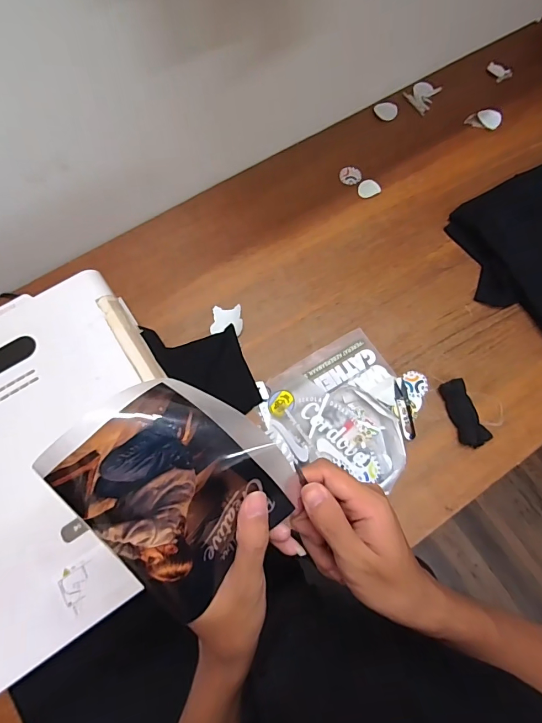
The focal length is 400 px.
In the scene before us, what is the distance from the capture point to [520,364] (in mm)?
795

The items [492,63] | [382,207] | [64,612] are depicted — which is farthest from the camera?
[492,63]

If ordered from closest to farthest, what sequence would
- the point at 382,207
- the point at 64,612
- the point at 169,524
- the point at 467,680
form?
the point at 169,524
the point at 467,680
the point at 64,612
the point at 382,207

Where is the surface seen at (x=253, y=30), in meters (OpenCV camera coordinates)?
(-0.034, -0.644, 0.770)

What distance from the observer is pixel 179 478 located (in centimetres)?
23.4

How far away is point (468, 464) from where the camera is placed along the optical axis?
0.746 meters

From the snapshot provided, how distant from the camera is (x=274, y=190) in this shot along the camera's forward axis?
0.975 metres

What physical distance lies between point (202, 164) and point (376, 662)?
955 mm

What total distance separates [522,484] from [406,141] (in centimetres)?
127.3

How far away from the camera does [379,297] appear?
86.9cm

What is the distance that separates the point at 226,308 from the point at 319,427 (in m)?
0.334

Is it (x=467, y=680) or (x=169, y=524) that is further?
(x=467, y=680)

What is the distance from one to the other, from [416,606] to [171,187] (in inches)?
36.66

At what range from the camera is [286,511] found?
0.266 m

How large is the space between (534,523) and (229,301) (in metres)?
1.388

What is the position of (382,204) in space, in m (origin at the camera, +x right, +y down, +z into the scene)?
(0.271, -0.380, 0.960)

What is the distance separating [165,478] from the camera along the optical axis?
23.2cm

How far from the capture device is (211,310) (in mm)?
869

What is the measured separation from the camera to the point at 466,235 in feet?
2.979

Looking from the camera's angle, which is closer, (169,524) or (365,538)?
(169,524)

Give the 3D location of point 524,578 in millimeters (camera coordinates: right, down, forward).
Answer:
(883, 756, 1380)

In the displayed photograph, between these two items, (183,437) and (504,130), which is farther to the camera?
(504,130)

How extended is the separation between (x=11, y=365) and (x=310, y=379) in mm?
529
